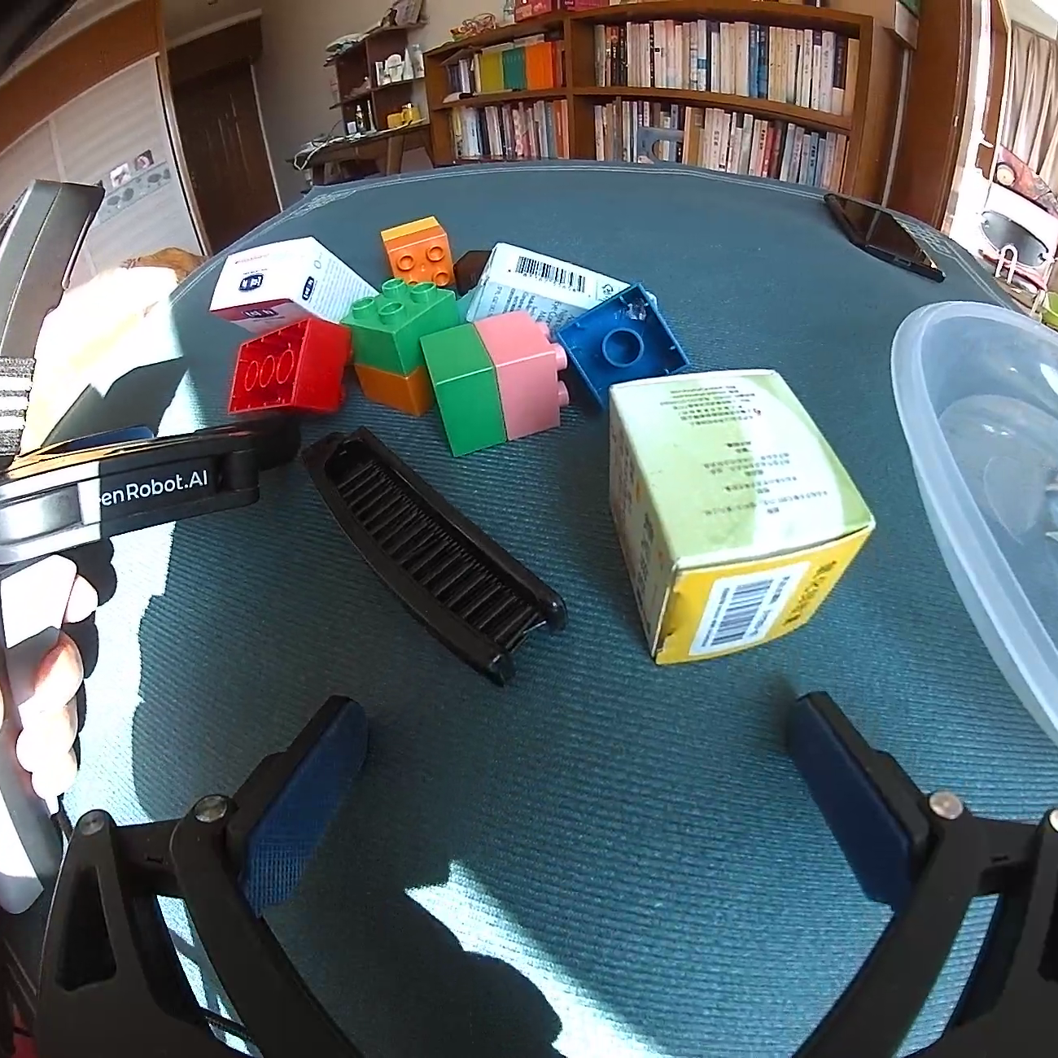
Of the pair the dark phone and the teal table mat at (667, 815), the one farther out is the dark phone.
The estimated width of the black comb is 2.7 centimeters.
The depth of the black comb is 12.5 centimeters.
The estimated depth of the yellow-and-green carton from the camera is 8.6 centimeters.
